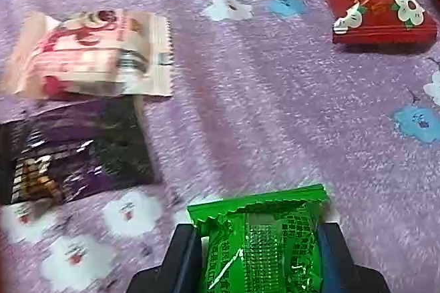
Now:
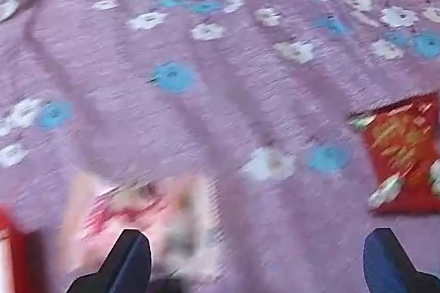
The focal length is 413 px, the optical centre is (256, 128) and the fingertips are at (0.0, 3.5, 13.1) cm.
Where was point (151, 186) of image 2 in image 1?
[104, 12]
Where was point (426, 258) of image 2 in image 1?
[396, 92]
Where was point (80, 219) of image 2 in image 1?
[30, 49]
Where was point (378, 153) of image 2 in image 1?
out of view
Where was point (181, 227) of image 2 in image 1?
[133, 45]
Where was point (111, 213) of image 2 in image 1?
[61, 32]
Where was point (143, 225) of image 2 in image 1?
[95, 40]
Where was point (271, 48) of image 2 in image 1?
out of view
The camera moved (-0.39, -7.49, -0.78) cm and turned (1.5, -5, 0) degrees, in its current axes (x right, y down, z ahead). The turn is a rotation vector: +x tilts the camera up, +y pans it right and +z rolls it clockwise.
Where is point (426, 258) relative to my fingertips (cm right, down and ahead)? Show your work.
In image 1: (396, 92)
Lens distortion: too large to triangulate
Estimated depth ≈ 17.9 cm
Right of the camera ≈ 8.2 cm
Down from the camera ≈ 6.2 cm
From the fingertips = (right, down, depth) − fingertips = (8.2, 6.2, 17.9) − (0.0, 3.5, 13.1) = (8.2, 2.7, 4.8) cm
Between the fingers? no
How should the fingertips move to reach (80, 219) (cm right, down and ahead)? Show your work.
In image 1: (30, 49)
Lens distortion: too large to triangulate
Estimated depth ≈ 17.8 cm
Right of the camera ≈ -8.2 cm
Down from the camera ≈ 4.2 cm
From the fingertips = (right, down, depth) − fingertips = (-8.2, 4.2, 17.8) − (0.0, 3.5, 13.1) = (-8.2, 0.7, 4.7) cm
Between the fingers? no
